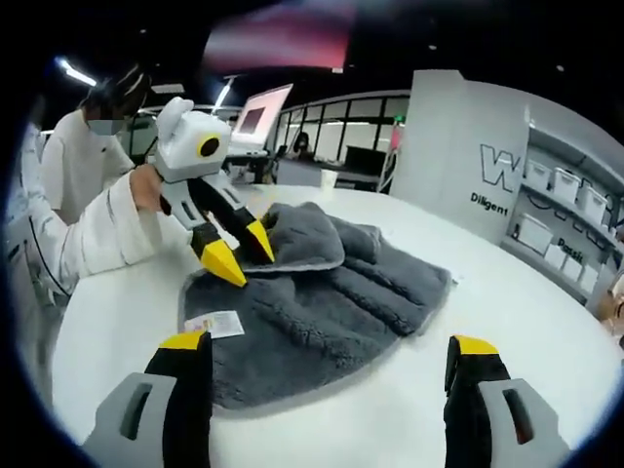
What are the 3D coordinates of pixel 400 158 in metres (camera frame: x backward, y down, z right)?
(-2.610, -1.188, 1.083)

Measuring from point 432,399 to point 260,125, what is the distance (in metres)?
0.77

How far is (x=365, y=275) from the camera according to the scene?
0.811ft

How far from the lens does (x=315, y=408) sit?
109 millimetres

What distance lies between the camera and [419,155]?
2.40 metres

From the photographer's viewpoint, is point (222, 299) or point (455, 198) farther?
point (455, 198)

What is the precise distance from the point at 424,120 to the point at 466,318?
292.9 cm

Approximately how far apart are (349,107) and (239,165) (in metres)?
4.50

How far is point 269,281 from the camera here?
0.20 metres

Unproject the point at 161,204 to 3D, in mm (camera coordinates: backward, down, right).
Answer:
(-185, -45, -192)

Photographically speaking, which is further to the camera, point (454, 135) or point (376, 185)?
point (376, 185)

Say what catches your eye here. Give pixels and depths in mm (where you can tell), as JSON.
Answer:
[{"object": "table", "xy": [117, 322]}, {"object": "towel", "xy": [322, 302], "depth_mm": 210}, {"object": "label", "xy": [216, 323], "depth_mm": 154}]

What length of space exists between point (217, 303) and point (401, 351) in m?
0.18

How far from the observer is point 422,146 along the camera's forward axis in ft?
7.71

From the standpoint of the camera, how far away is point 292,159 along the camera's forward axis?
285.1cm

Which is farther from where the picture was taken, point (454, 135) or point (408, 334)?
point (454, 135)

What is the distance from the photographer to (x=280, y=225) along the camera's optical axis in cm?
24.8

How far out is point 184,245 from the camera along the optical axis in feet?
0.85
